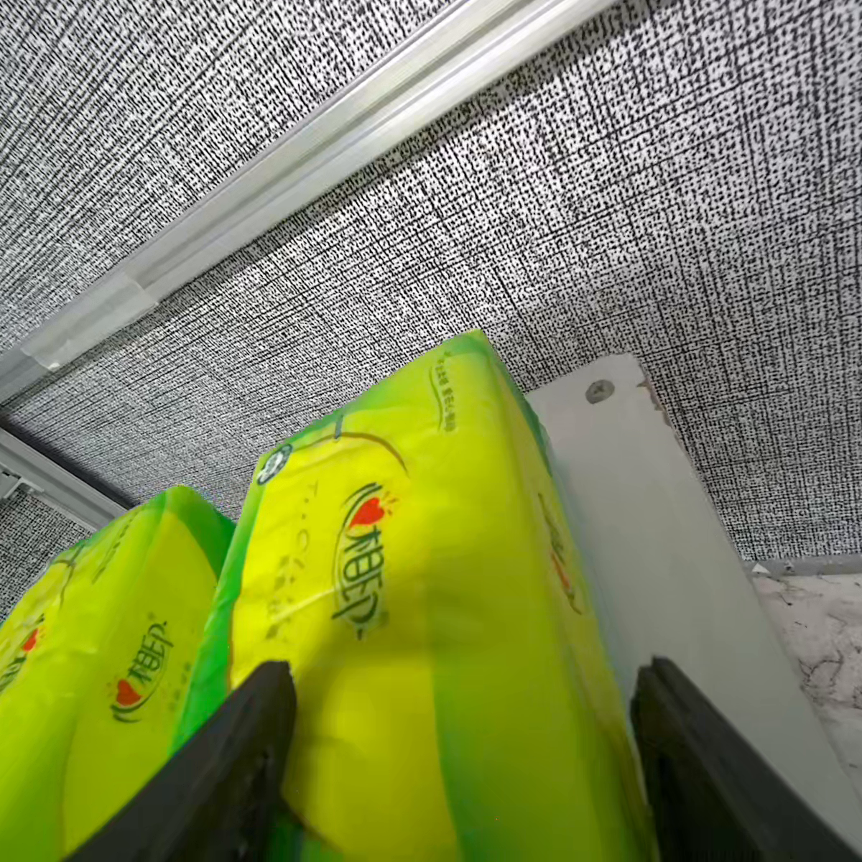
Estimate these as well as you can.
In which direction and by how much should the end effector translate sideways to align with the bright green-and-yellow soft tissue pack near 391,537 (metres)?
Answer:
left by 0.016 m
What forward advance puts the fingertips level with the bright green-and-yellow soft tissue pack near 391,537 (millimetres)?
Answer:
19 mm
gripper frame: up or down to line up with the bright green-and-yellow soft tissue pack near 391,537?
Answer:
up
